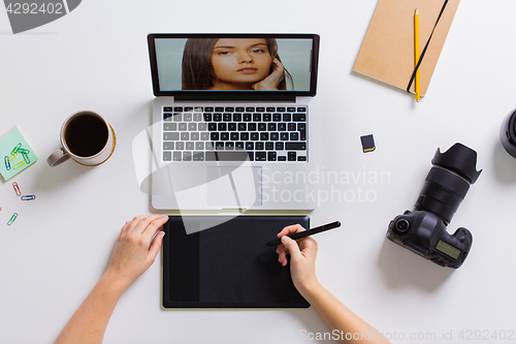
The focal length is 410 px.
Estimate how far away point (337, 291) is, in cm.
77.8
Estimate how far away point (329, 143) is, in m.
0.80
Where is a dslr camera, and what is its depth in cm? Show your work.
Pixel: (439, 210)
Endpoints: (423, 256), (460, 144)
Size in the image = √((460 - 423)² + (256 - 144)²) = 118 px
Actual size ≈ 21.0 cm
Distance = focal length × actual size / size in the image = 410 × 21.0 / 118 = 73.0 cm
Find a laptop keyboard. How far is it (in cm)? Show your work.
Pixel: (235, 133)
Endpoints: (162, 133), (307, 133)
Size in the image = 307 - 162 = 145 px
Actual size ≈ 27.1 cm
Distance = focal length × actual size / size in the image = 410 × 27.1 / 145 = 76.6 cm
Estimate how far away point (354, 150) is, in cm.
80.2
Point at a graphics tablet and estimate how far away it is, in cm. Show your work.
Pixel: (227, 263)
Endpoints: (163, 261), (289, 266)
Size in the image = √((289 - 163)² + (266 - 261)²) = 126 px
Actual size ≈ 23.5 cm
Distance = focal length × actual size / size in the image = 410 × 23.5 / 126 = 76.5 cm
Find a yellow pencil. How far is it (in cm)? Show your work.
Pixel: (417, 52)
Endpoints: (416, 8), (418, 100)
Size in the image = √((418 - 416)² + (100 - 8)²) = 92 px
Actual size ≈ 17.7 cm
Distance = focal length × actual size / size in the image = 410 × 17.7 / 92 = 78.9 cm
